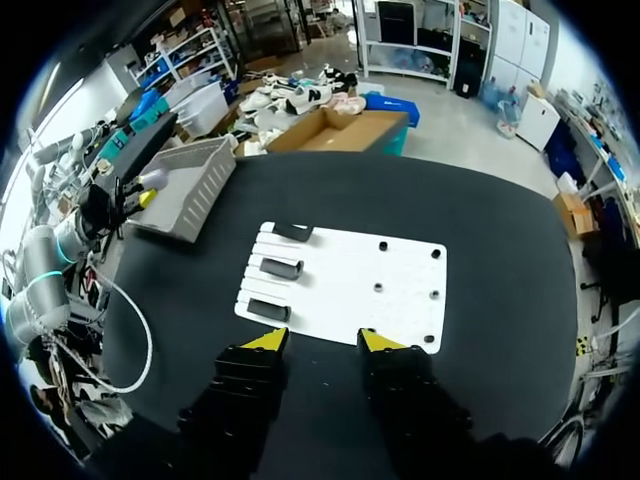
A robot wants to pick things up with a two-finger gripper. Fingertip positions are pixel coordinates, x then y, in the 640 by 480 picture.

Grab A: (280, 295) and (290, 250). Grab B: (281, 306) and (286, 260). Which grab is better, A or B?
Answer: A

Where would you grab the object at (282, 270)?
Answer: [[282, 286], [289, 258]]

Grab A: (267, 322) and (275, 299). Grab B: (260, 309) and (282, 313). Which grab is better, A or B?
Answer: A

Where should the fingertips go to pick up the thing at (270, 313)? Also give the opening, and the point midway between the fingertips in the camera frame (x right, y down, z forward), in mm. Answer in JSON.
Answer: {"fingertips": [[270, 326], [276, 297]], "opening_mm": 42, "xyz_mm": [-70, 84, 277]}

